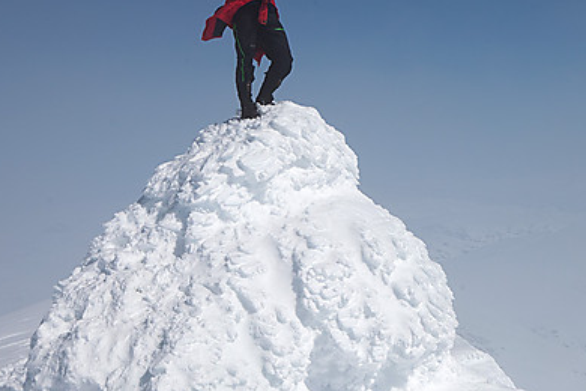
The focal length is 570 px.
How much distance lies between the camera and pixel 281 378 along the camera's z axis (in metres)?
5.02

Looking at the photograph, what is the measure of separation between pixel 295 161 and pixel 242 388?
2.36 metres

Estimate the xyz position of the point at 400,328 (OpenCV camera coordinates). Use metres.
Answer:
(1.04, 1.27, 5.32)

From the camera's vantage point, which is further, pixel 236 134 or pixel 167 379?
pixel 236 134

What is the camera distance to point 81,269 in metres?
6.47

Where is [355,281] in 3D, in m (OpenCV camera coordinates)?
(0.61, 0.82, 5.36)

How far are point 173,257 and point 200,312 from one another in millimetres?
883

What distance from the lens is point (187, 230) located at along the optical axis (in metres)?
5.81

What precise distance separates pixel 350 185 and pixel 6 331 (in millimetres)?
16802

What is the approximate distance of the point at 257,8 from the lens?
6.00 metres

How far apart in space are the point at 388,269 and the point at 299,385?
137 centimetres

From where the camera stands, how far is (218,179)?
5.81 metres

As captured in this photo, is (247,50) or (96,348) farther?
(247,50)

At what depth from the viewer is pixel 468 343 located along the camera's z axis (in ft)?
22.3

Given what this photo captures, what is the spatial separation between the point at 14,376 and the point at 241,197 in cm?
713

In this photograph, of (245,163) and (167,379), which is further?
(245,163)

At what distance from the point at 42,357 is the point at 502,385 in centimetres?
460

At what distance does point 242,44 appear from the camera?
243 inches

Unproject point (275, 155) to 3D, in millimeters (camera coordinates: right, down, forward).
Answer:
(-157, -409, 5875)

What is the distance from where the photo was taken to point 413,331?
17.6 feet

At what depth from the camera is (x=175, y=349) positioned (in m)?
4.89
